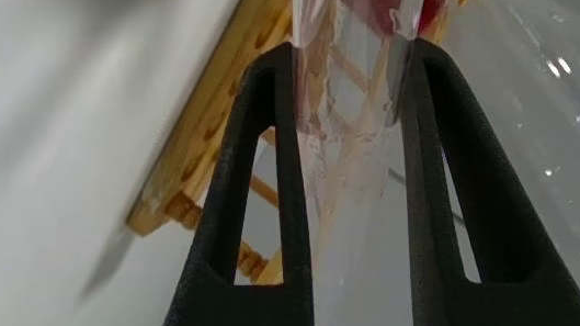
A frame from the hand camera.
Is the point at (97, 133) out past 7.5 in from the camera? yes
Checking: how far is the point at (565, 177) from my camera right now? approx. 20.3 in
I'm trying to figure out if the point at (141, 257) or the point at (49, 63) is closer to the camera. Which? the point at (49, 63)
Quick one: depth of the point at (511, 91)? approx. 20.2 in
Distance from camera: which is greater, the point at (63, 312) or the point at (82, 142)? the point at (63, 312)
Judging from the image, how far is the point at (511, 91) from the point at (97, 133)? approx. 13.0 in
